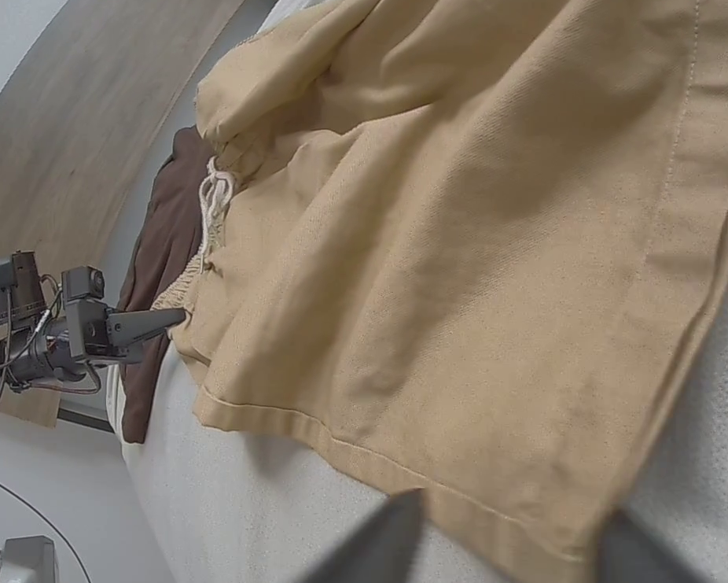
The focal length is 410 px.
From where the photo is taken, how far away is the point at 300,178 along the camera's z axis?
251 millimetres

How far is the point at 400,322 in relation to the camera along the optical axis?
14.2 centimetres

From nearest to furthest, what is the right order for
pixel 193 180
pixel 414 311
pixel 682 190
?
pixel 682 190 < pixel 414 311 < pixel 193 180

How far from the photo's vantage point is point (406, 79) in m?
0.178

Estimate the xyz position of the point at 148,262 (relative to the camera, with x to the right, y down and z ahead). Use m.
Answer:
(-0.284, -0.036, 0.533)

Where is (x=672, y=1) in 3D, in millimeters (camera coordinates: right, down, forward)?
(84, -89, 80)

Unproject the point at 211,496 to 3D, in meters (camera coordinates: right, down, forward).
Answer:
(-0.102, 0.126, 0.249)

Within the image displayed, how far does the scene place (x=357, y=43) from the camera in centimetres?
19.5

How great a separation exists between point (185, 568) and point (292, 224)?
258mm

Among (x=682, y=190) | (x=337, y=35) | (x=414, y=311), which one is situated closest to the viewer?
(x=682, y=190)

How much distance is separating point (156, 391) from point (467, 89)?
0.457 metres

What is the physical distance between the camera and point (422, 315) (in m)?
0.137

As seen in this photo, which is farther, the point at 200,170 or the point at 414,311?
the point at 200,170

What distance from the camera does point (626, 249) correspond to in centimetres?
8.8

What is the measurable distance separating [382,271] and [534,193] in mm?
60

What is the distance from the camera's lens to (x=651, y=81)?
3.49 inches

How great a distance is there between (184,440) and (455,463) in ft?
0.929

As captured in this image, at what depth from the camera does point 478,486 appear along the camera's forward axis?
0.331 ft

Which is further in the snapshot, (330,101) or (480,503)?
(330,101)

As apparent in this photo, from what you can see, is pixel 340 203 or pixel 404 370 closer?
pixel 404 370

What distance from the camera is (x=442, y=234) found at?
5.11 inches

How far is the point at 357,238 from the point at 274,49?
0.271m

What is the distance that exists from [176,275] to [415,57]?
15.29 inches
